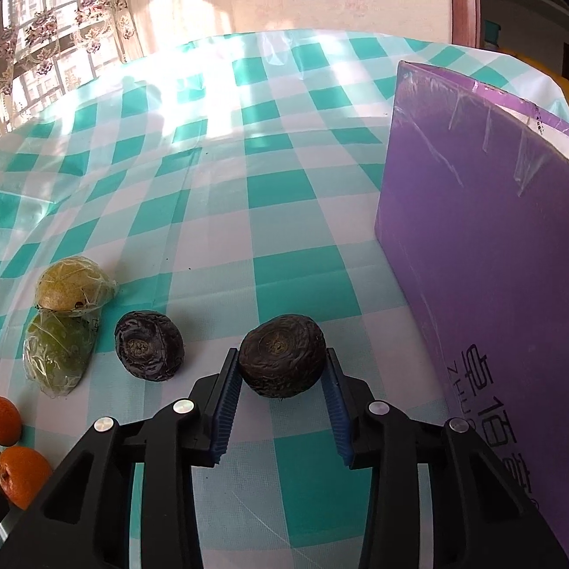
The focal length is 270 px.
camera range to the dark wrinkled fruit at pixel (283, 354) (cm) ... 10.4
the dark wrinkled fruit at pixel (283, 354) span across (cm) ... 3.7
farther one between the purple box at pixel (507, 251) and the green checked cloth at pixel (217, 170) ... green checked cloth
